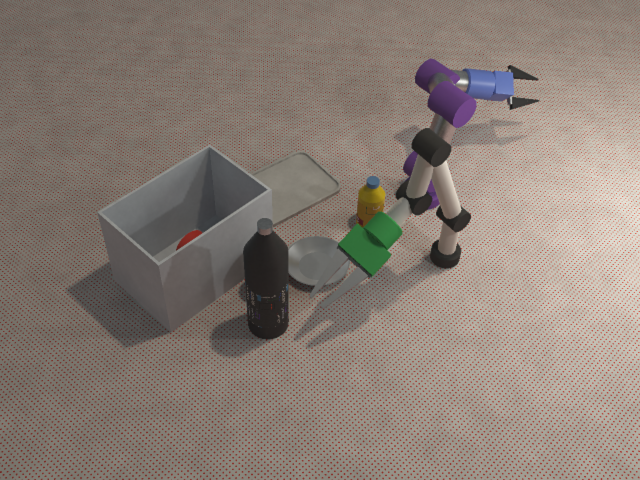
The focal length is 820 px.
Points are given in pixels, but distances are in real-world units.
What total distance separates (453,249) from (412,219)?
0.166 metres

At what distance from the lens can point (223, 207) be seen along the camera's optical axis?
1.929 m

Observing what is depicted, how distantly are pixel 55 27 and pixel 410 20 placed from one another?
3.570ft

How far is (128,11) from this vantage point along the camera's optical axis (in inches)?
100.83

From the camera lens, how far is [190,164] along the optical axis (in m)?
1.803

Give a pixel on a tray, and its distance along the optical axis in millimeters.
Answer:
(296, 184), 2056 millimeters

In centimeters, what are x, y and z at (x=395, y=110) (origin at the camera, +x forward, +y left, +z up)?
(226.7, -20.8, 35.7)

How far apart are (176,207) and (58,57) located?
32.84 inches

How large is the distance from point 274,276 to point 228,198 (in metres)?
0.357

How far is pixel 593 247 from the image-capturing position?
1.942 meters

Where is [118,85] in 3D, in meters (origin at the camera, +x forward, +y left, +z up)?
(2.311, 0.566, 0.434)

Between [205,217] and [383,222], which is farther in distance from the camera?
[205,217]

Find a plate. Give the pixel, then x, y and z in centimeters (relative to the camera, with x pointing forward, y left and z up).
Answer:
[313,259], at (189.0, 1.5, -4.5)

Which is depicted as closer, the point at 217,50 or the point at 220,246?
the point at 220,246

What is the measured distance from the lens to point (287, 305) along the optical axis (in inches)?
67.12

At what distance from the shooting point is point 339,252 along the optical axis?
5.487ft

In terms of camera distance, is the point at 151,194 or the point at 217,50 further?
the point at 217,50

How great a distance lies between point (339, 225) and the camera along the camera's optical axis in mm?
1969

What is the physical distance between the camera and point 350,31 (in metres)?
2.518
